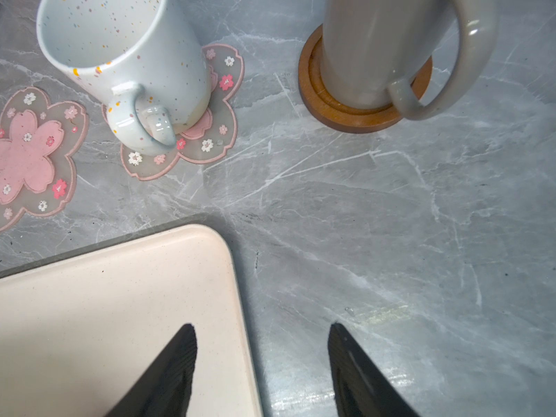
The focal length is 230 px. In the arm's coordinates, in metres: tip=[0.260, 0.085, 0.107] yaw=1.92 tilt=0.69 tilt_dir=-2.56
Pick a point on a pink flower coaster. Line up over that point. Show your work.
Pink flower coaster: pixel (20, 165)
Going straight down, the gripper lands at: (282, 294)
Error right in the picture: about -0.280 m
Error up in the picture: about 0.120 m
Picture right, in the arm's axes = (cos(yaw), sin(yaw)) = (cos(1.92), sin(1.92)) = (-0.342, 0.940)
Picture up, in the arm's axes = (-sin(yaw), cos(yaw)) = (-0.940, -0.342)
Move = error right * picture right + error up * picture up = -0.280 * (-0.342, 0.940) + 0.120 * (-0.940, -0.342) = (-0.017, -0.304) m
New position = tip + move = (0.260, 0.085) + (-0.017, -0.304) = (0.243, -0.219) m
Length of the move = sqrt((-0.017)^2 + (-0.304)^2) = 0.304 m
Already lined up (within 0.02 m)? 0.304 >= 0.02, so no
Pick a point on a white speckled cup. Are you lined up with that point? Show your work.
White speckled cup: pixel (113, 39)
Going straight down, the gripper lands at: (282, 294)
Error right in the picture: about -0.132 m
Error up in the picture: about 0.197 m
Picture right, in the arm's axes = (cos(yaw), sin(yaw)) = (cos(1.92), sin(1.92)) = (-0.342, 0.940)
Picture up, in the arm's axes = (-sin(yaw), cos(yaw)) = (-0.940, -0.342)
Move = error right * picture right + error up * picture up = -0.132 * (-0.342, 0.940) + 0.197 * (-0.940, -0.342) = (-0.140, -0.191) m
New position = tip + move = (0.260, 0.085) + (-0.140, -0.191) = (0.120, -0.106) m
Length of the move = sqrt((-0.140)^2 + (-0.191)^2) = 0.237 m
Lined up (within 0.02 m)? 0.237 >= 0.02, so no
